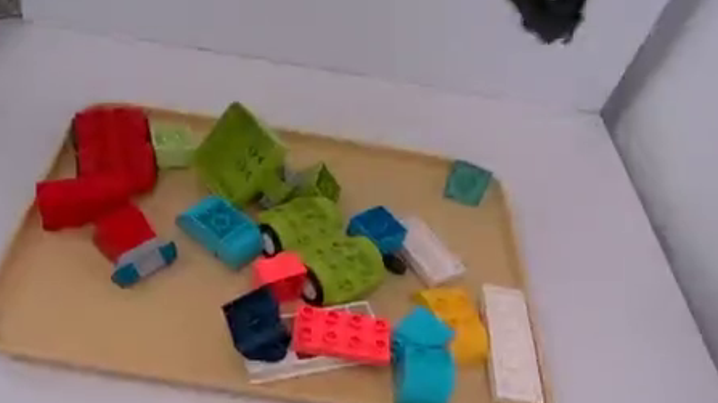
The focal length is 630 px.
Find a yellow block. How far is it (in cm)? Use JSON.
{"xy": [452, 304], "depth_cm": 44.7}
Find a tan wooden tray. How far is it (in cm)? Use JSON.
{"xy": [52, 309], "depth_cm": 41.9}
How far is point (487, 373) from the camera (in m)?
0.43
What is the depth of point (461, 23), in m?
0.62
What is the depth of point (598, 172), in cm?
61.5
